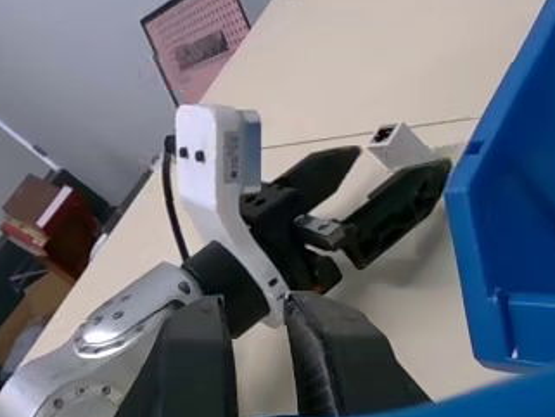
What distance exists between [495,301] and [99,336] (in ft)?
0.549

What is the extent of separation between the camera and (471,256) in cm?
23.7

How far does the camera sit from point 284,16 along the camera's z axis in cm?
79.0

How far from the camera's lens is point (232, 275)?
312 millimetres

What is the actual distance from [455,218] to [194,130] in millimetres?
123

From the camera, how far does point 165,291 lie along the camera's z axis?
31.4 centimetres

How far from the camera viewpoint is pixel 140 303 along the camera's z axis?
310mm

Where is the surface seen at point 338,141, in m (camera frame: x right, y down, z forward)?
(0.043, -0.049, 0.517)

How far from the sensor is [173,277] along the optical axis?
32.2 centimetres

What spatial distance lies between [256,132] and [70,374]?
0.133 meters

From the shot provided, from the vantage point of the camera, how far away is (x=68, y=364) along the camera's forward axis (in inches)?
11.36

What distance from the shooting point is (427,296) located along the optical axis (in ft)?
1.080

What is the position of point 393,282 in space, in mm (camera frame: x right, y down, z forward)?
(57, 38, 353)

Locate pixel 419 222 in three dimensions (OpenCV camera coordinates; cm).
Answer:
(7.1, 0.8, 36.1)

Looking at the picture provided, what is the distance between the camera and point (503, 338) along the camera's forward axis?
22.3cm

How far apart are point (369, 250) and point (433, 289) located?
0.123 feet

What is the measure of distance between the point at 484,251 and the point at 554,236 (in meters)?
0.038

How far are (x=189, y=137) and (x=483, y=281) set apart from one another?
0.470 ft
